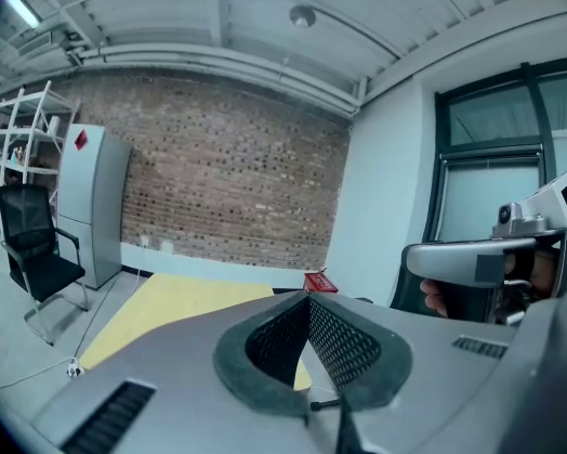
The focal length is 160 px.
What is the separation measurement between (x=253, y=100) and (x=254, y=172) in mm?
885

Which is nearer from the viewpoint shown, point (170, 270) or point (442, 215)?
point (442, 215)

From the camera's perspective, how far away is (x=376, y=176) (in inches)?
56.37

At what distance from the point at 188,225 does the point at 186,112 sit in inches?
50.43

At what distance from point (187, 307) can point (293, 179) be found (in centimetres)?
168.2

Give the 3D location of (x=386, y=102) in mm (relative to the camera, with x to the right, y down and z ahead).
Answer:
(1091, -1359, 1266)

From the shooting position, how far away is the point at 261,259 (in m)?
2.019

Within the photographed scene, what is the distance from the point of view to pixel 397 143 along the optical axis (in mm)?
1159

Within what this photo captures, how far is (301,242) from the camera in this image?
209.1 cm

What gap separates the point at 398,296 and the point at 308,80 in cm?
208.4

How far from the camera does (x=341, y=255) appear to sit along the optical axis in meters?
1.877

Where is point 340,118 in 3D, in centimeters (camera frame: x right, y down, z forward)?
(74.4, -148.2, 186.3)

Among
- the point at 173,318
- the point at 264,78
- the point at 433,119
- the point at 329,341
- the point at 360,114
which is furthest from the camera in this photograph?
the point at 360,114

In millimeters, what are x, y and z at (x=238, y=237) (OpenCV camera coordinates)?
(-524, 128, 1909)

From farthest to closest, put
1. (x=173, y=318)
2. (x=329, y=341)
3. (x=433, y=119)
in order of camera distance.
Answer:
(x=433, y=119), (x=173, y=318), (x=329, y=341)

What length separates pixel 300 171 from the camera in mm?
1906

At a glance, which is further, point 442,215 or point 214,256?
point 214,256

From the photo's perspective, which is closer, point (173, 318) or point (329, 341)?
point (329, 341)

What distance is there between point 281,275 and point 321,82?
7.629ft

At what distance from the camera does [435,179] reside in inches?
38.99

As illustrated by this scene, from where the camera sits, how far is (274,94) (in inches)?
64.59

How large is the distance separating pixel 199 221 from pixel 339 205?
172.0cm

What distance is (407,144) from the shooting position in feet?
3.451
